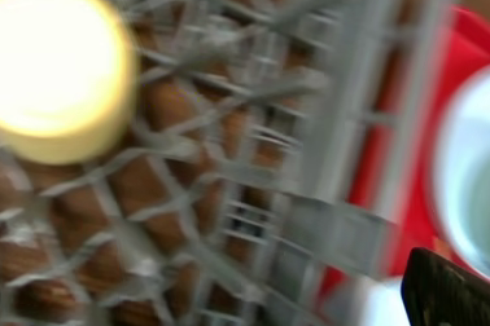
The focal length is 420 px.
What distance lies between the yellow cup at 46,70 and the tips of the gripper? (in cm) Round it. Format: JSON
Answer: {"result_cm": 9}
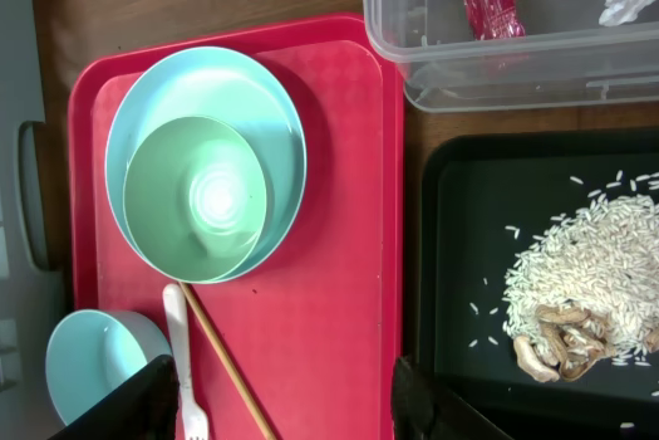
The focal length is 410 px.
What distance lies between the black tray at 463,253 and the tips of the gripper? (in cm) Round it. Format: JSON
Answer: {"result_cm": 22}
